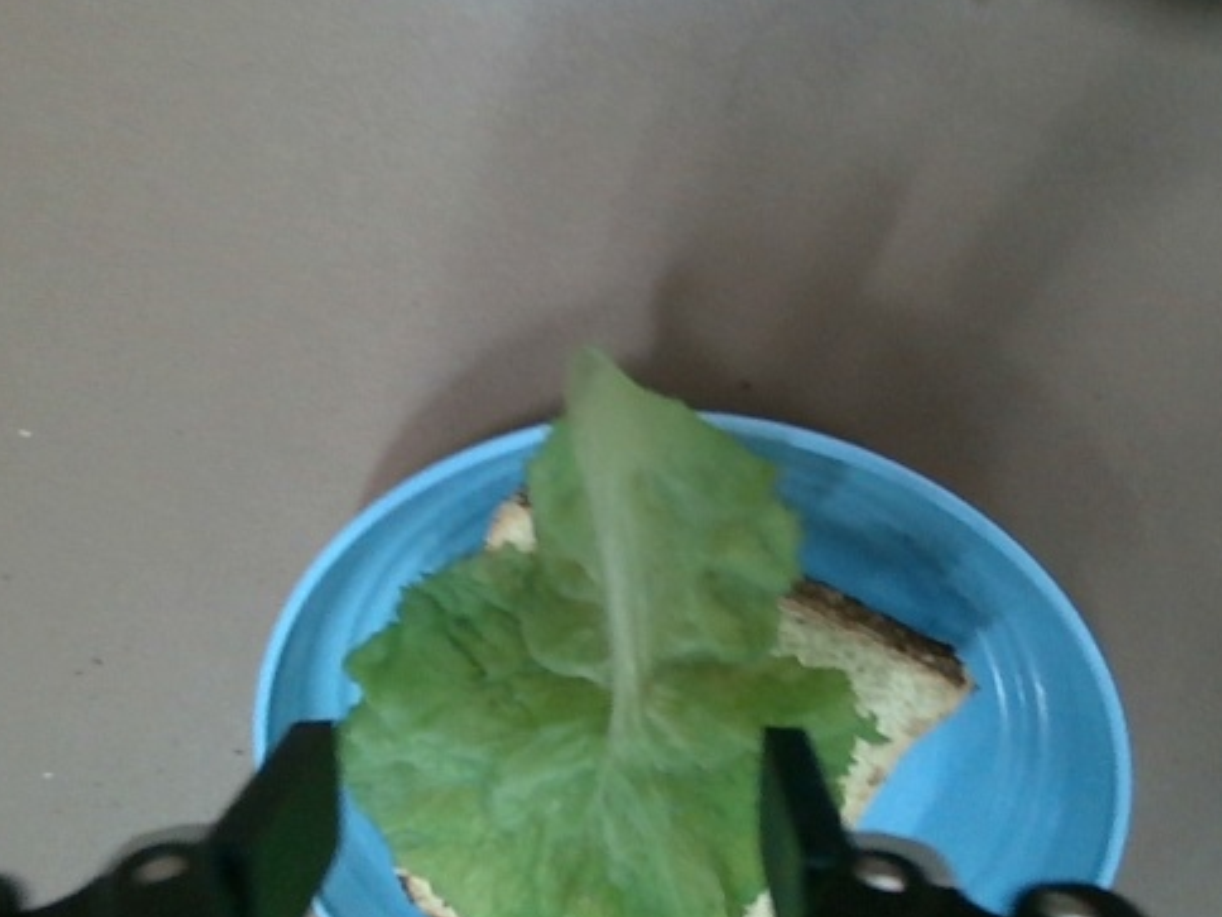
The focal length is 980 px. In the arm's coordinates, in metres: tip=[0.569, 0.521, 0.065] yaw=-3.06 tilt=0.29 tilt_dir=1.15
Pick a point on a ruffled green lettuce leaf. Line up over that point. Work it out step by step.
Ruffled green lettuce leaf: at (614, 741)
Where the gripper would land: (559, 755)
Offset right in the image: about 0.010 m
Offset up in the image: about 0.005 m
Image right, in the arm's axes = (cos(yaw), sin(yaw)) = (cos(-3.06), sin(-3.06)) = (-0.997, -0.082)
Image up, in the arm's axes = (-sin(yaw), cos(yaw)) = (0.082, -0.997)
Move = offset right * image right + offset up * image up = 0.010 * (-0.997, -0.082) + 0.005 * (0.082, -0.997) = (-0.010, -0.006) m
Target = tip + move = (0.569, 0.521) + (-0.010, -0.006) = (0.559, 0.515) m
Length of the move = sqrt((-0.010)^2 + (-0.006)^2) = 0.012 m
Lined up before moving (within 0.02 m)? 0.012 < 0.02, so yes
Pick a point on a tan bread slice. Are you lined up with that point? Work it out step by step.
Tan bread slice: at (877, 675)
Where the gripper would land: (559, 755)
Offset right in the image: about 0.062 m
Offset up in the image: about -0.019 m (as if seen from straight overhead; perspective puts the point's pixel above the landing spot)
Image right, in the arm's axes = (cos(yaw), sin(yaw)) = (cos(-3.06), sin(-3.06)) = (-0.997, -0.082)
Image up, in the arm's axes = (-sin(yaw), cos(yaw)) = (0.082, -0.997)
Move = offset right * image right + offset up * image up = 0.062 * (-0.997, -0.082) + (-0.019) * (0.082, -0.997) = (-0.063, 0.014) m
Target = tip + move = (0.569, 0.521) + (-0.063, 0.014) = (0.506, 0.535) m
Length of the move = sqrt((-0.063)^2 + 0.014^2) = 0.065 m
Lined up (within 0.02 m)? 0.065 >= 0.02, so no
